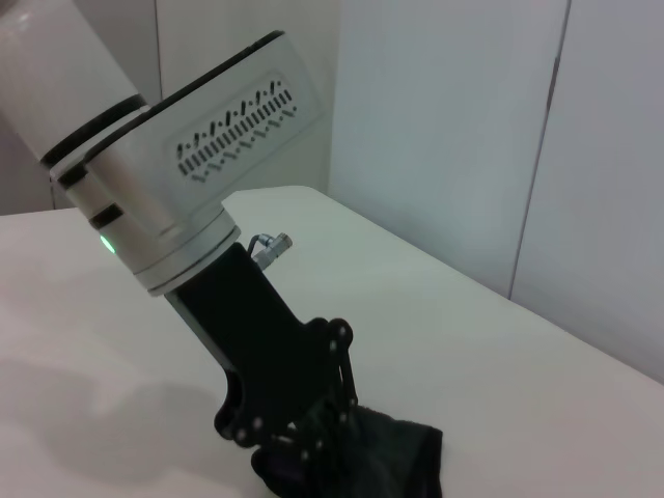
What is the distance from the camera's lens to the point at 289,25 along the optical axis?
1267 mm

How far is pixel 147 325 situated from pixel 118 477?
179 mm

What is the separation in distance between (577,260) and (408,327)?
0.176 m

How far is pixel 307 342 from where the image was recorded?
334 millimetres

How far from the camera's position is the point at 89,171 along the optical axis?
27.6 centimetres

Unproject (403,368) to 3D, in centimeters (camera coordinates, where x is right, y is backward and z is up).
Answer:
(5.0, -49.4, -9.3)

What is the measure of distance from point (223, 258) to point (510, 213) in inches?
16.42

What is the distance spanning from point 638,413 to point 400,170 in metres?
0.423

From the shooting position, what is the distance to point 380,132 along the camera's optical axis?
81.7 cm

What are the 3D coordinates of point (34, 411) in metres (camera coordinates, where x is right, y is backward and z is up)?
(-0.202, -0.421, -0.107)

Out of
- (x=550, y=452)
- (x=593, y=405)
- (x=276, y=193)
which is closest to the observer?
(x=550, y=452)

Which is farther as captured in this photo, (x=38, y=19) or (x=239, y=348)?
(x=239, y=348)

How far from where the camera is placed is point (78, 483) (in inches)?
14.34

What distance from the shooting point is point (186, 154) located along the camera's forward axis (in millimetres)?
278

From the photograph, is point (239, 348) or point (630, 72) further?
point (630, 72)

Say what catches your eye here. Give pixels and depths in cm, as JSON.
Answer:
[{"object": "rag", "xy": [405, 461], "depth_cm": 36.5}, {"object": "table", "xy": [498, 353], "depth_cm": 52.5}]

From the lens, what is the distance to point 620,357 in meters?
0.566

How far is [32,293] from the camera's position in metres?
0.571
